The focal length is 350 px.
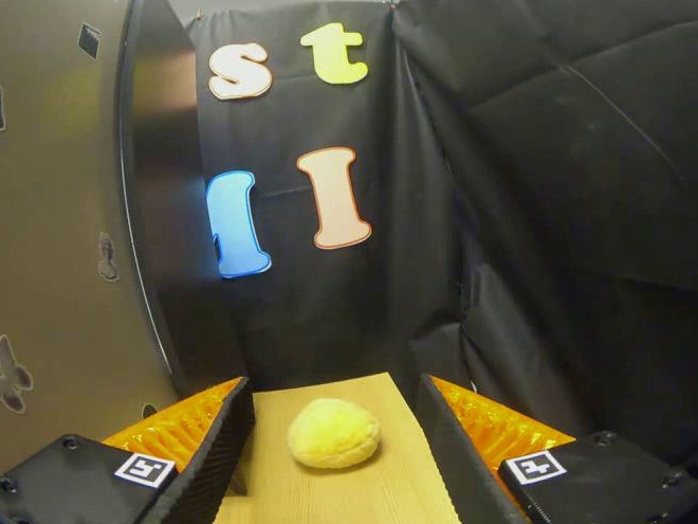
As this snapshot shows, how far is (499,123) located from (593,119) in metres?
0.225

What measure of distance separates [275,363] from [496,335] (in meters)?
0.578

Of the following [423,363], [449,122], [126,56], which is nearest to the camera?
[126,56]

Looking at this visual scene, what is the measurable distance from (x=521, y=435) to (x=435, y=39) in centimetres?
89.4

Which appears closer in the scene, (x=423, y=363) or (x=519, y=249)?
(x=519, y=249)

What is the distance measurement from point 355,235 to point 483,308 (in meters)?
0.395

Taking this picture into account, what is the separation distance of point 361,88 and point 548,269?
0.731m

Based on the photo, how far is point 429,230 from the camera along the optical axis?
86.8cm

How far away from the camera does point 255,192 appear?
801mm

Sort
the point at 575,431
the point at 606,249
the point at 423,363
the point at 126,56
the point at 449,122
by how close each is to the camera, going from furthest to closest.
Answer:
the point at 423,363 → the point at 449,122 → the point at 575,431 → the point at 606,249 → the point at 126,56

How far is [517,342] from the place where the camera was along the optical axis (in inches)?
26.94

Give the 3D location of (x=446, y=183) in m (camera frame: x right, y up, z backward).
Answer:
(0.261, 0.231, -0.833)

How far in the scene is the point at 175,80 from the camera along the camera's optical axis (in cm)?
39.8

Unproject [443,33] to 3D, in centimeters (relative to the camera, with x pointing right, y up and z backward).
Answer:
(23.6, 60.8, -59.7)

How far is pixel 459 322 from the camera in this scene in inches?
34.25

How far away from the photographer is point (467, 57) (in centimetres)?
54.8

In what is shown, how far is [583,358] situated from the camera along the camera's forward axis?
489 millimetres

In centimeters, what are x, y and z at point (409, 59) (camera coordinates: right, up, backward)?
(19.1, 67.7, -81.7)

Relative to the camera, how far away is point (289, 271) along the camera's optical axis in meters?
0.841

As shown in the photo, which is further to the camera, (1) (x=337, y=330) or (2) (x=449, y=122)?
(1) (x=337, y=330)

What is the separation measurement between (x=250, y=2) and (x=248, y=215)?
828 millimetres

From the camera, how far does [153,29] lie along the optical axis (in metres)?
0.279

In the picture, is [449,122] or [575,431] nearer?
[575,431]
